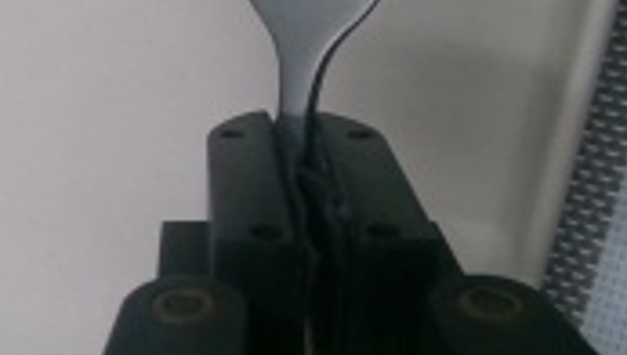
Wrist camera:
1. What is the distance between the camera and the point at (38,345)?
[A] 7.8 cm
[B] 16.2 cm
[B] 16.2 cm
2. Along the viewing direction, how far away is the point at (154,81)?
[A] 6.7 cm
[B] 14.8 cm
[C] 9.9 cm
[B] 14.8 cm
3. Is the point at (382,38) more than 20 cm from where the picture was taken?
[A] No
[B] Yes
[A] No
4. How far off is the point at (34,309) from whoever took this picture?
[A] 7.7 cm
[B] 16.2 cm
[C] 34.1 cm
[B] 16.2 cm
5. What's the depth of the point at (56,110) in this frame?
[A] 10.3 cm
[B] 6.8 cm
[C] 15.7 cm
[C] 15.7 cm
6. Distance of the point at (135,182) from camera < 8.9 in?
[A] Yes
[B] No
[A] Yes
